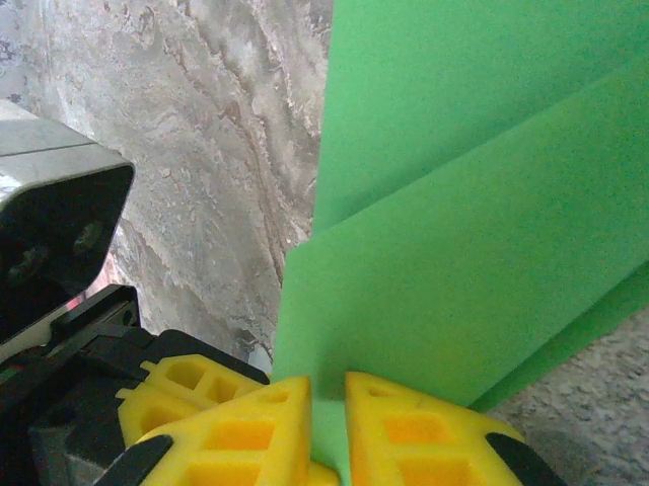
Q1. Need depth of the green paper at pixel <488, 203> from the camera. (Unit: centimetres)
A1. 6.6

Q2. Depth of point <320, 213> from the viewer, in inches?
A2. 4.1

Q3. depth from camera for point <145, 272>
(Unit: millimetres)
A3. 232

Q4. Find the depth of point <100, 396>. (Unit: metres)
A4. 0.103

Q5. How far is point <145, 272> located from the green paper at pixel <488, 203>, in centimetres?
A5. 21.4

